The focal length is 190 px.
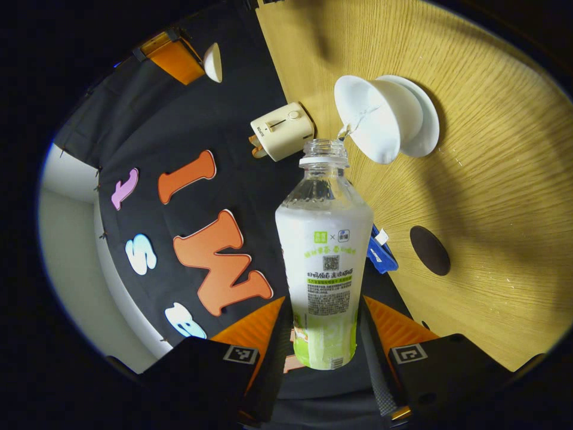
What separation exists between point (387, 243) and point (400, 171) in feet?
0.89

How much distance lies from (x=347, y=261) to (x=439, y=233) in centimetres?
16.2

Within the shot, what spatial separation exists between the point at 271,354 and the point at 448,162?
0.612 ft

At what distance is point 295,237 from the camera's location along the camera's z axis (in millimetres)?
94

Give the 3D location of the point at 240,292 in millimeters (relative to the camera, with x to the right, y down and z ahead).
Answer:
(-170, 300, 605)

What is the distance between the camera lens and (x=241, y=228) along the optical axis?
25.55 inches

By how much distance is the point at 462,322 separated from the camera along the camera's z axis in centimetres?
16.8

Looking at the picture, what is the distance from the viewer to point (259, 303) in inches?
23.49

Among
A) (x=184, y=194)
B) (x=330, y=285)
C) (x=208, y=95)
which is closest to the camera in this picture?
(x=330, y=285)

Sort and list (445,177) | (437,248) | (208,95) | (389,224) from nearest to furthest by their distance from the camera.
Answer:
1. (445,177)
2. (437,248)
3. (389,224)
4. (208,95)

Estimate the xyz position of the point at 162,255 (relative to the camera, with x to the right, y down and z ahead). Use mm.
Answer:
(-567, 193, 704)

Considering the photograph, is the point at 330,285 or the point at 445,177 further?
the point at 445,177

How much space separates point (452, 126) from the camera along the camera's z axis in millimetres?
77

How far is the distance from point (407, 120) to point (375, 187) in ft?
0.78

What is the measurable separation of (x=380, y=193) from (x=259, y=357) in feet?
1.02

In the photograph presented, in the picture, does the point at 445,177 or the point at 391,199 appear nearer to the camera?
the point at 445,177

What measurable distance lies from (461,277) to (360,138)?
22.0 cm

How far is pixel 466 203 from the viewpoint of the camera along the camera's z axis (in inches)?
4.07

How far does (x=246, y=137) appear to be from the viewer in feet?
2.08

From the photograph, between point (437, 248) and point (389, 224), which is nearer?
point (437, 248)

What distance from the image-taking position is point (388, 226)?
0.33 m

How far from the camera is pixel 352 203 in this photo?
92mm

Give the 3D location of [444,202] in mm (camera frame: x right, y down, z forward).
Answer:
(148, -14, 135)
